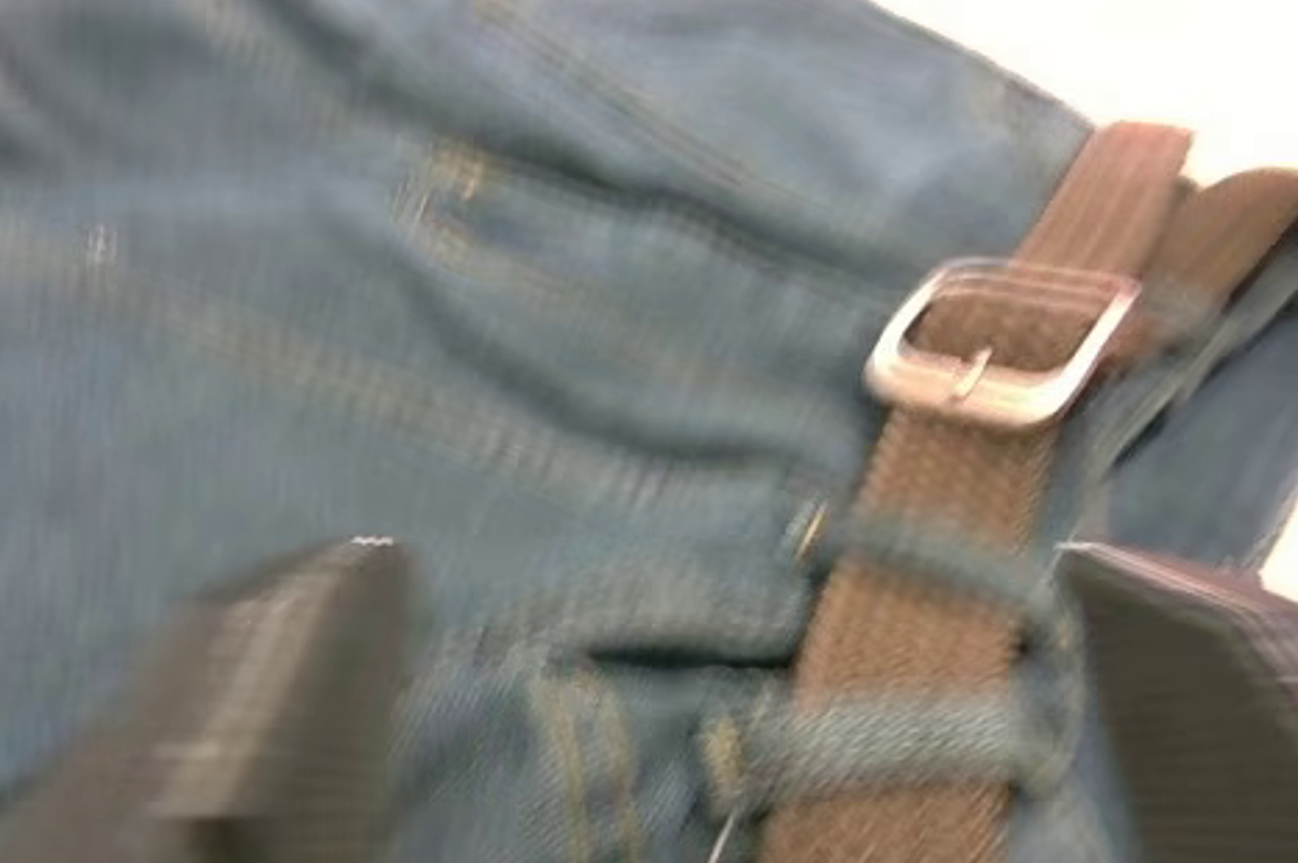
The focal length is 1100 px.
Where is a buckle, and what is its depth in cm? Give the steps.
Position in the image: (981, 391)
Edges: (886, 328), (1101, 357)
Size in pixels = √((1101 − 886)² + (357 − 328)²) = 217 px
Real size ≈ 4.2 cm
Depth = focal length × real size / size in pixels = 1100 × 4.2 / 217 = 21.3 cm
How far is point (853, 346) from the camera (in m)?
0.24
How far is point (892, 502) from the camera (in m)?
0.20
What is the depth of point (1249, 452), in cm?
24.7
